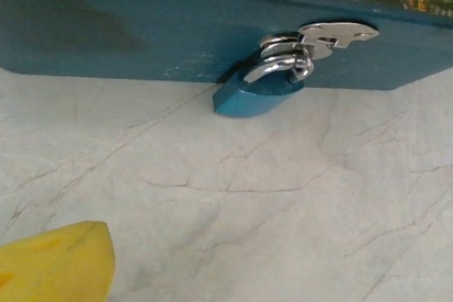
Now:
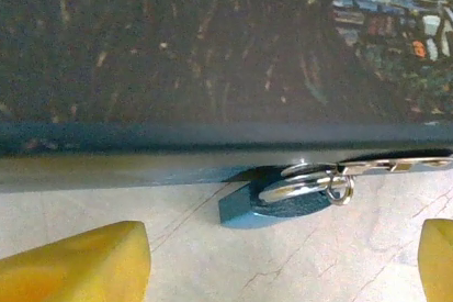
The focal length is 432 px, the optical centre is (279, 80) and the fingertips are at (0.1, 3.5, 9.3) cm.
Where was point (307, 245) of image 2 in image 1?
[270, 141]
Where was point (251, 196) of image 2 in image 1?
[238, 81]
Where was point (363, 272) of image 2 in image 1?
[313, 169]
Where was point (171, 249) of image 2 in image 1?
[166, 125]
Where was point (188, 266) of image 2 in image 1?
[178, 139]
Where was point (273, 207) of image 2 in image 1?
[253, 85]
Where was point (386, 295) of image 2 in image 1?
[329, 188]
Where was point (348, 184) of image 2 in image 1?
[307, 65]
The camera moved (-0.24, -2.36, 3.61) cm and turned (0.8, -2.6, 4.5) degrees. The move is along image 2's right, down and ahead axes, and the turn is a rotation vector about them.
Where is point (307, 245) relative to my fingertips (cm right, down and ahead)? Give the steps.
In image 1: (270, 141)
Lens distortion: small
Without the rotation = (270, 141) rotated by (-0.8, 2.6, -4.5) degrees = (295, 147)
Shift in y = 147 - 245 = -98 px
Pixels from centre = 147 - 80 = 67 px
Depth = (focal length * move down - pixels from centre * move ahead) / shift = (432 * (-2.36) - 67 * 3.61) / (-98) = (-1019.52 - 241.87) / (-98) = -1261.39 / (-98) = 12.9 cm
Right of the camera = (x - centre x) * depth / focal length = (307 - 279) * 12.9 / 432 = 0.8 cm
Down from the camera = (y - centre y) * depth / focal length = (245 - 80) * 12.9 / 432 = 4.9 cm
Offset = (right, down, depth) - fingertips = (0.8, 4.9, 12.9) - (0.1, 3.5, 9.3) = (0.7, 1.4, 3.6) cm
Is that point where the fingertips would close? no
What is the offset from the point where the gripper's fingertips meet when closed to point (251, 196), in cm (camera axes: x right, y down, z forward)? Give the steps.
In image 1: (238, 81)
Lens distortion: small
Without the rotation = (238, 81) rotated by (-0.8, 2.6, -4.5) degrees = (258, 89)
Shift in y = 89 - 196 = -107 px
Pixels from centre = 89 - 80 = 9 px
Depth = (focal length * move down - pixels from centre * move ahead) / shift = (432 * (-2.36) - 9 * 3.61) / (-107) = (-1019.52 - 32.49) / (-107) = -1052.01 / (-107) = 9.8 cm
Right of the camera = (x - centre x) * depth / focal length = (251 - 279) * 9.8 / 432 = -0.6 cm
Down from the camera = (y - centre y) * depth / focal length = (196 - 80) * 9.8 / 432 = 2.6 cm
Offset = (right, down, depth) - fingertips = (-0.6, 2.6, 9.8) - (0.1, 3.5, 9.3) = (-0.7, -0.9, 0.5) cm
Is that point where the fingertips would close? maybe
